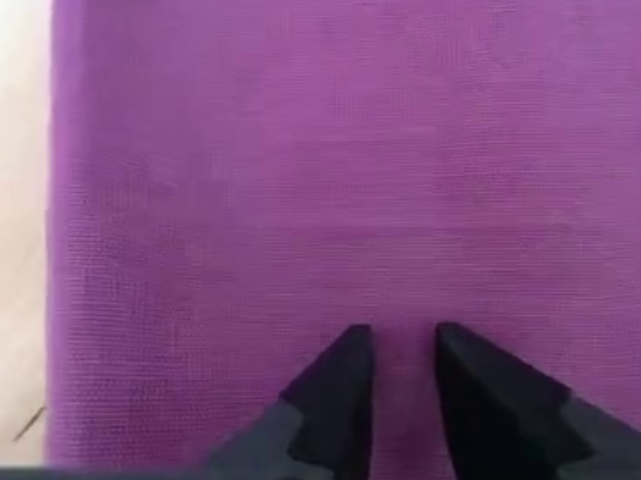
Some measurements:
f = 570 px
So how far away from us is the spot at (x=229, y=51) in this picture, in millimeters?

About 122 millimeters.

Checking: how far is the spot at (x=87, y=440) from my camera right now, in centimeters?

About 10.9 centimeters.

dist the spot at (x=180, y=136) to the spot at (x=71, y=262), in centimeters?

About 3.3 centimeters.

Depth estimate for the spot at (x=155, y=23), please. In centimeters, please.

About 12.4 centimeters.

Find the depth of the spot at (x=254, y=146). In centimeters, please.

About 11.9 centimeters.

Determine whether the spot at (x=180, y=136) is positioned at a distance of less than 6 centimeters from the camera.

Nope.

